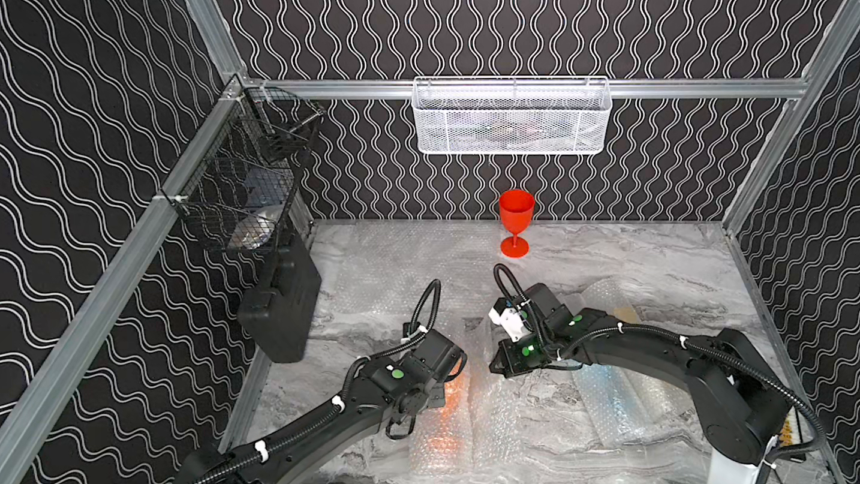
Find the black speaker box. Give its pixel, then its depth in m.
(279, 309), 0.836 m
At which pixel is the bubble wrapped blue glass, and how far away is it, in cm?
(625, 408), 81.7 cm
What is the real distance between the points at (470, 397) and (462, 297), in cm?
26.6
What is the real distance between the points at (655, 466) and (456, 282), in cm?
58.4
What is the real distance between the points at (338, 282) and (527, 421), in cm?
55.3
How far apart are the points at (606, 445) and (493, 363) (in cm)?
26.0
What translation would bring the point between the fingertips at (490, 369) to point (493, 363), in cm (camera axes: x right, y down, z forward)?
0.6, -1.6, -1.7
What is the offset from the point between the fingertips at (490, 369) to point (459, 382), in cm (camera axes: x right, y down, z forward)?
-5.9, 1.9, -2.5
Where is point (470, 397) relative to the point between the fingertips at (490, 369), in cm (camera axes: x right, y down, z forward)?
-3.9, 5.4, -0.6
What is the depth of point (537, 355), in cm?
78.2
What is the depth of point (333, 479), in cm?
82.3
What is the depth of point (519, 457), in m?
0.795
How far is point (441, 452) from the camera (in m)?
0.775
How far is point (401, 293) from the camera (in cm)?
107.6
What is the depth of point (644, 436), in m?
0.872
